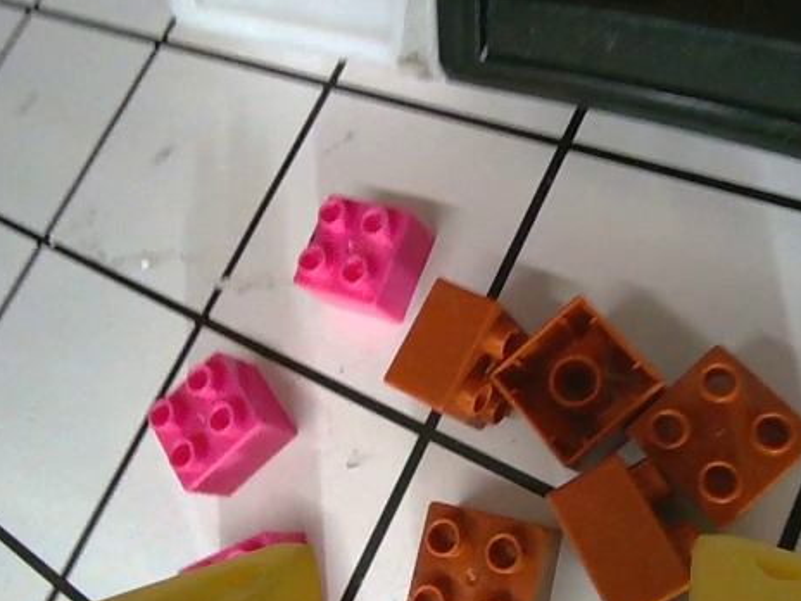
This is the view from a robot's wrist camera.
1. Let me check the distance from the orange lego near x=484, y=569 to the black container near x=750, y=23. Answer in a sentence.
The direct distance between the orange lego near x=484, y=569 and the black container near x=750, y=23 works out to 0.145 m.
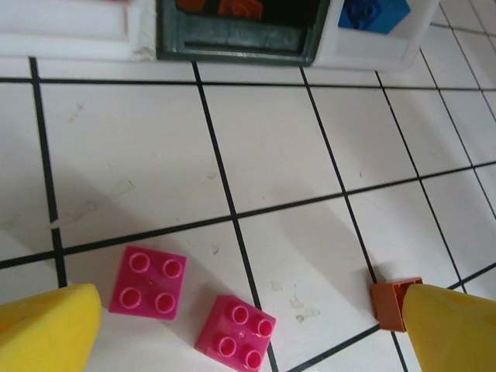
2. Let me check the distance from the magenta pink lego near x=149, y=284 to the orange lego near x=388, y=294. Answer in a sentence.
The direct distance between the magenta pink lego near x=149, y=284 and the orange lego near x=388, y=294 works out to 0.161 m.
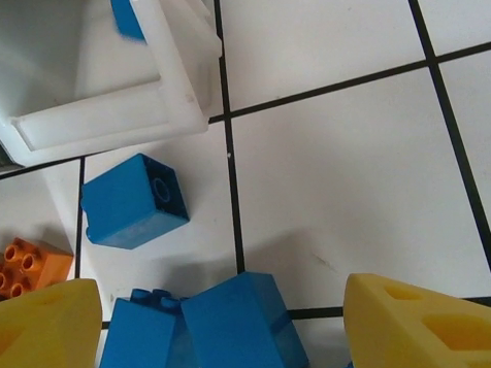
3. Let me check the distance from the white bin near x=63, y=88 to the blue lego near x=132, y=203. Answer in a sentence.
The direct distance between the white bin near x=63, y=88 and the blue lego near x=132, y=203 works out to 0.116 m.
